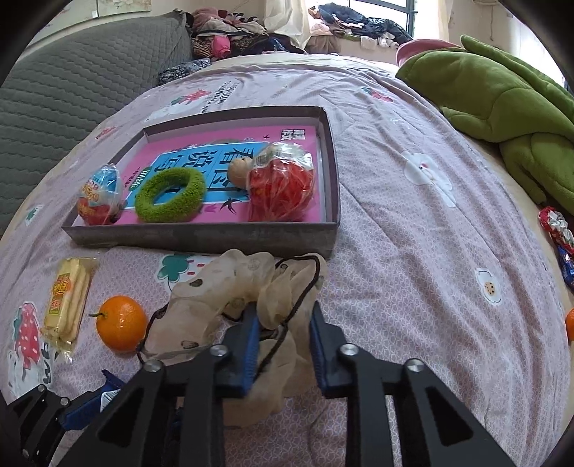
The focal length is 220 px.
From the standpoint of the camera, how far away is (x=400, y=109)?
32.8 cm

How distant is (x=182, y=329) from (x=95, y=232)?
0.153 meters

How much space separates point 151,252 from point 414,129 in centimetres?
40.0

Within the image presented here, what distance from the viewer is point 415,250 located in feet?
0.475

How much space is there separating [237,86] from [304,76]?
7.03 inches

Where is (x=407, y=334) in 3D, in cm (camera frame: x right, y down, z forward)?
(7.6, 5.1, 11.4)

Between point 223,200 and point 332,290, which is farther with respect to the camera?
point 223,200

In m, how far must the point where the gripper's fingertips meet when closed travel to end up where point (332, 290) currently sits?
0.032

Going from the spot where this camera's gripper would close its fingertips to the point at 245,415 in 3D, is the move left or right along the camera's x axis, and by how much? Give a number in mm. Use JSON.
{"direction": "left", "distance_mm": 18}

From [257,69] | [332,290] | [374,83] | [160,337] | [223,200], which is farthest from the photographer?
[257,69]

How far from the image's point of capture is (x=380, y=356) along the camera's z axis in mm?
109

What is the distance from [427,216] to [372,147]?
125 millimetres

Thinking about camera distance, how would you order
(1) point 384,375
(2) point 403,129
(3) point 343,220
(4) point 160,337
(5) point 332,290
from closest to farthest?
1. (1) point 384,375
2. (4) point 160,337
3. (5) point 332,290
4. (3) point 343,220
5. (2) point 403,129

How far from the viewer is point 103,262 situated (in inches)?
6.04

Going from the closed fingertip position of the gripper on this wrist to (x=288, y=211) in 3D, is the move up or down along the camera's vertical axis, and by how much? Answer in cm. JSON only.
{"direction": "up", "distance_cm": 6.2}

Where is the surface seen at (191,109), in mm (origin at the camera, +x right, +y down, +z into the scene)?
(-196, -297, 361)

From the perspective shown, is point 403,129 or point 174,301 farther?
point 403,129

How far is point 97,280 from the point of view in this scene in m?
0.143

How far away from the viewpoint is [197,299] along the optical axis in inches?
4.06

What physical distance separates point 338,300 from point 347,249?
4.0cm

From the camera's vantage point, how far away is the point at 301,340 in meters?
0.098

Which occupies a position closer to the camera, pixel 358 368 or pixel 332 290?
pixel 358 368

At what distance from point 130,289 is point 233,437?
5.00 inches

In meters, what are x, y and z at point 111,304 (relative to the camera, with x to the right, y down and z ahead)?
(-0.108, 0.033, 0.103)

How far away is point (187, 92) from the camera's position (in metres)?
0.454

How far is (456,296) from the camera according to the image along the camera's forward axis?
4.66 inches

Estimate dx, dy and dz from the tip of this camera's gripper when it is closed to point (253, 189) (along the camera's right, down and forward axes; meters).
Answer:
(-0.022, -0.077, 0.011)
